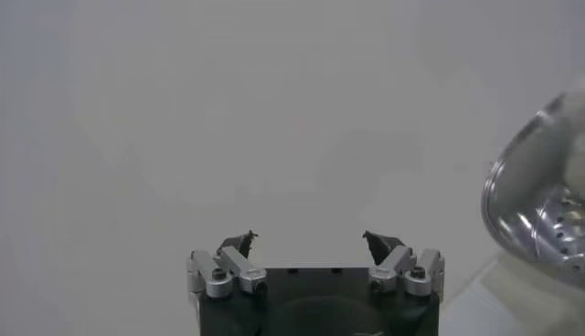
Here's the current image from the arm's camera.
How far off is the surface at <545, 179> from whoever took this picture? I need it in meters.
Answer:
0.322 m
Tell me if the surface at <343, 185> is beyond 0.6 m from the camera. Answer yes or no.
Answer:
No
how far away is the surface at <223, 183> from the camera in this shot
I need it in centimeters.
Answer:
51.0 cm
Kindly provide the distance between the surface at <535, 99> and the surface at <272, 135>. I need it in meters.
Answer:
0.443 m
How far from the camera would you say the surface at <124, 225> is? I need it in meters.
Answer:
0.514 m
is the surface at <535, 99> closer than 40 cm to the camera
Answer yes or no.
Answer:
No
